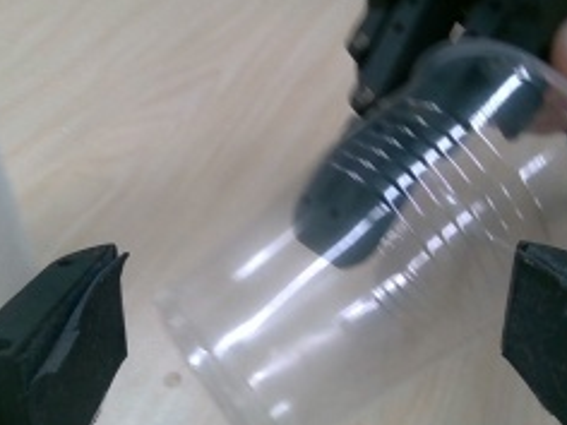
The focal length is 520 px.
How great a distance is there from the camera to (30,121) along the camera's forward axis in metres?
0.283

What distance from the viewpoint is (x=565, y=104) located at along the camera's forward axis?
0.377ft

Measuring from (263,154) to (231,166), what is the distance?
0.021 m

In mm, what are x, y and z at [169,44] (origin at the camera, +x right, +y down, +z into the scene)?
(-80, -116, 364)

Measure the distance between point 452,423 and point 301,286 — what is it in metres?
0.126

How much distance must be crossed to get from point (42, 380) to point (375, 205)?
75mm

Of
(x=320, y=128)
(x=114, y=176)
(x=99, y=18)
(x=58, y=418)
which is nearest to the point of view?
(x=58, y=418)

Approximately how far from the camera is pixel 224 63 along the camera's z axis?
0.356 metres

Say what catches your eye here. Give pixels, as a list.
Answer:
- clear cup [392, 241]

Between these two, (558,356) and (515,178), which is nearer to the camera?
(558,356)

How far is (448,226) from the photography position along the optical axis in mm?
116

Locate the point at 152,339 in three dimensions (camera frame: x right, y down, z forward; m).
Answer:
(-0.052, 0.050, 0.201)

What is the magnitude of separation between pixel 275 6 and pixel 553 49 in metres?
0.331

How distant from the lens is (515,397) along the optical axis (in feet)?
0.688

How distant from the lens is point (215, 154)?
287mm

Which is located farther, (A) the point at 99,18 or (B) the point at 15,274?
(A) the point at 99,18

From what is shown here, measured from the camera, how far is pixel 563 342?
0.078m

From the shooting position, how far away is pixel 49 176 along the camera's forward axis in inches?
10.05
